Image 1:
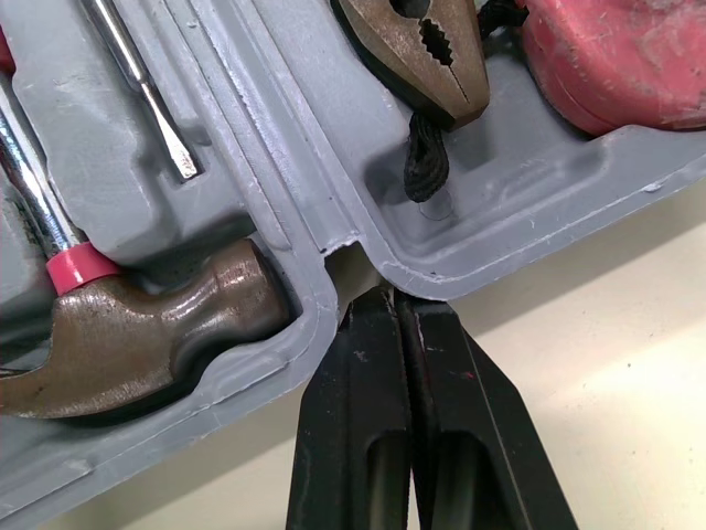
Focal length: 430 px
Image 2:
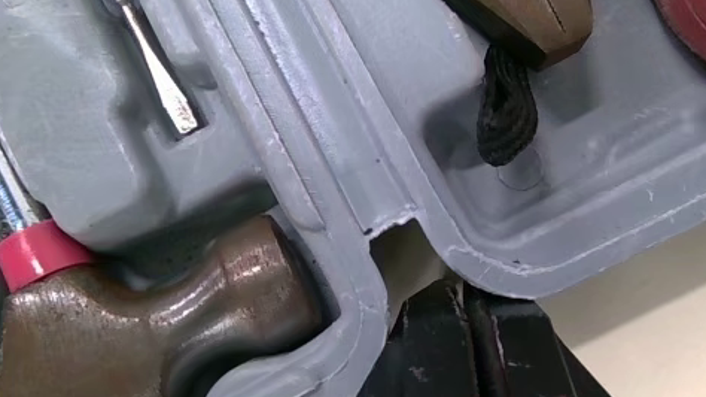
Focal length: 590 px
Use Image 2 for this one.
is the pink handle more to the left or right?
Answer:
left
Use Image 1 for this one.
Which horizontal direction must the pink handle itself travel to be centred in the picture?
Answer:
right
